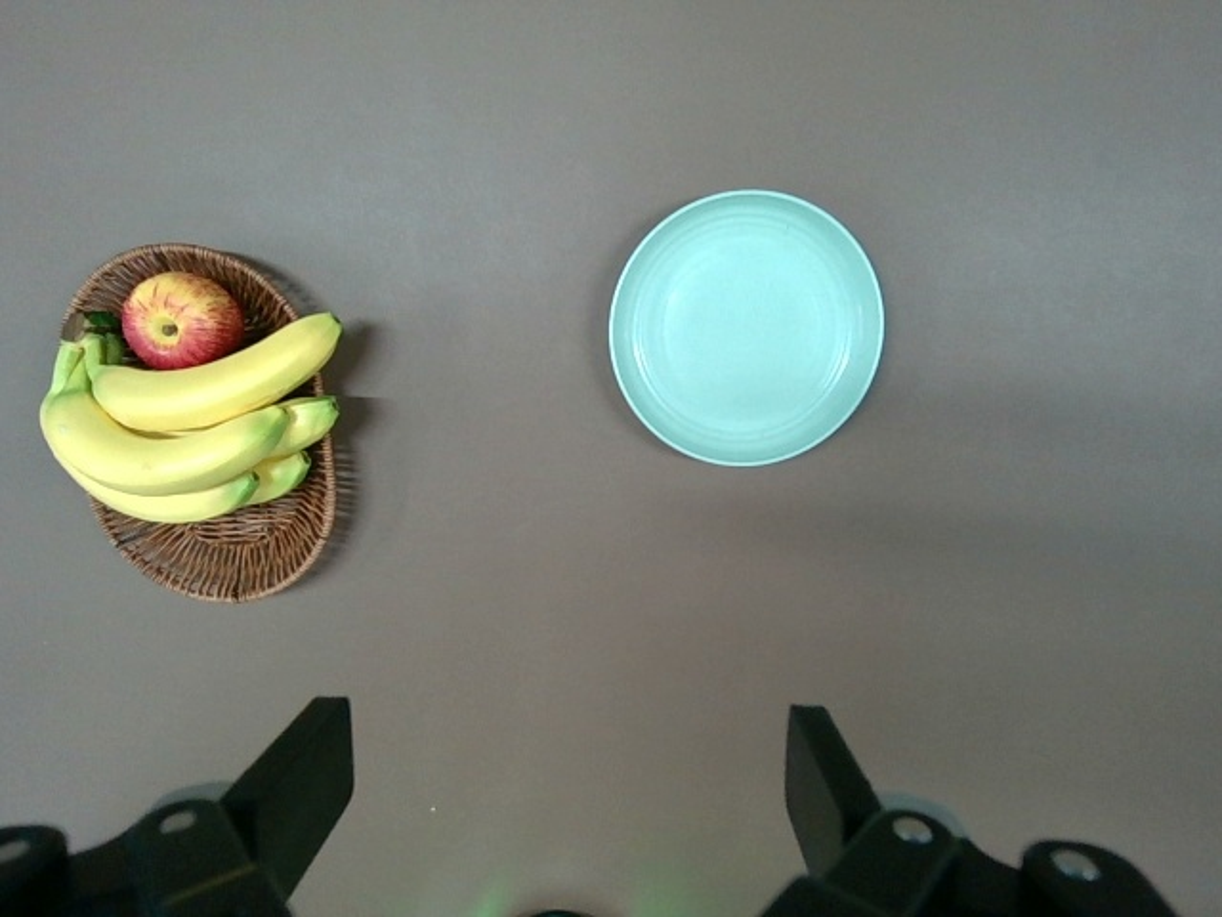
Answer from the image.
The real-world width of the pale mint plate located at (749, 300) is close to 19.9 centimeters.
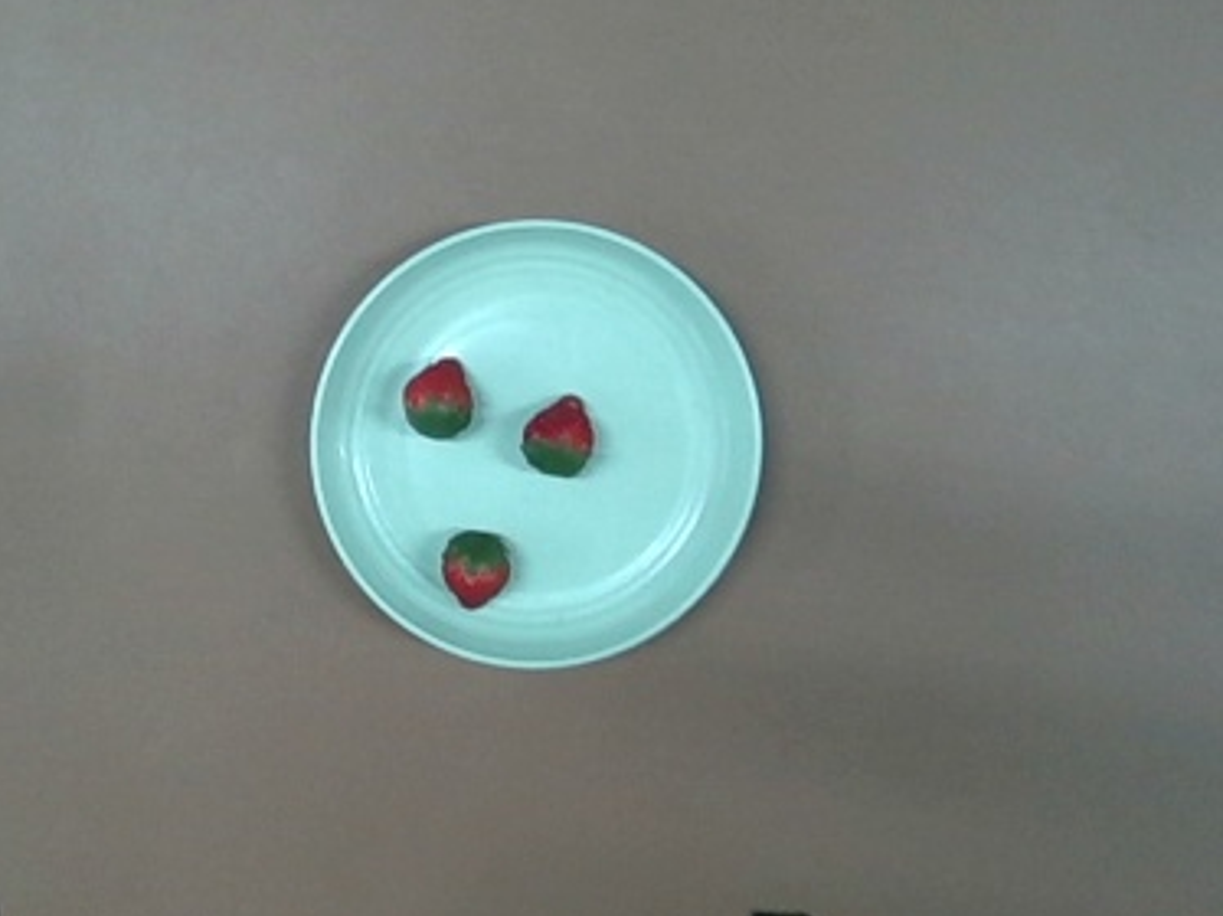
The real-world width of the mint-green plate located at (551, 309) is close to 19.8 centimeters.
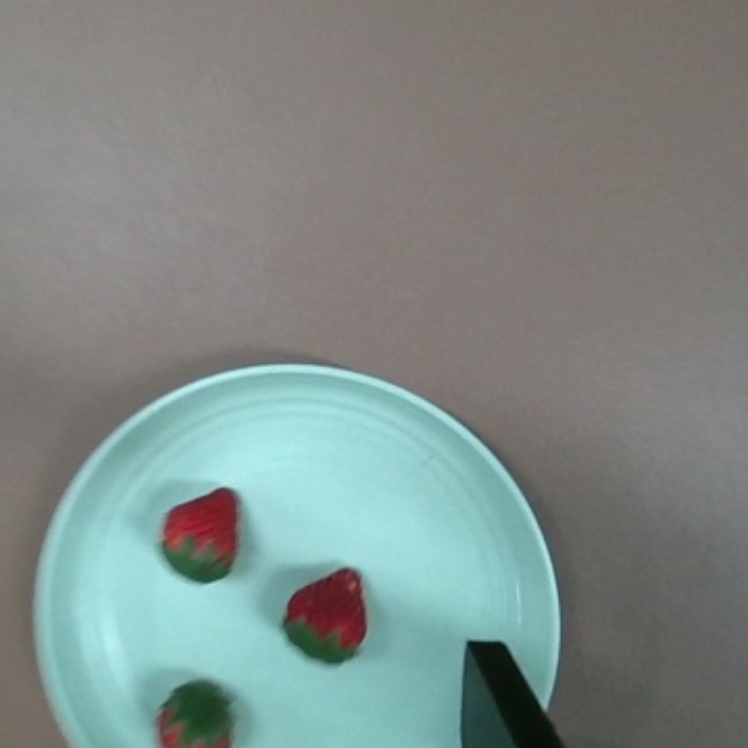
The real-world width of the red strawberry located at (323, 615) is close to 3.0 centimeters.
